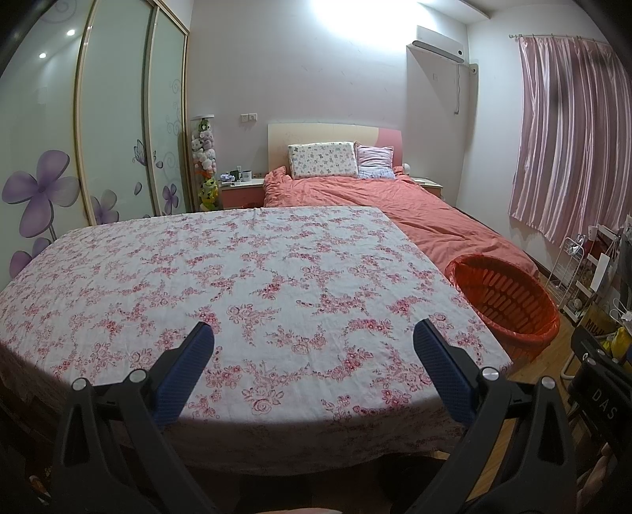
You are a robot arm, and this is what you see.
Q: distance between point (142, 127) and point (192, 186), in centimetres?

106.5 centimetres

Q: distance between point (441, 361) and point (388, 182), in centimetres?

231.2 centimetres

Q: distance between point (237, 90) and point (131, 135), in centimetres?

128.8 centimetres

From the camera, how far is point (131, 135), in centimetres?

110.8 centimetres

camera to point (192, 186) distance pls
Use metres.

2.264 metres

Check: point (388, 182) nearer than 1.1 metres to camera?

no

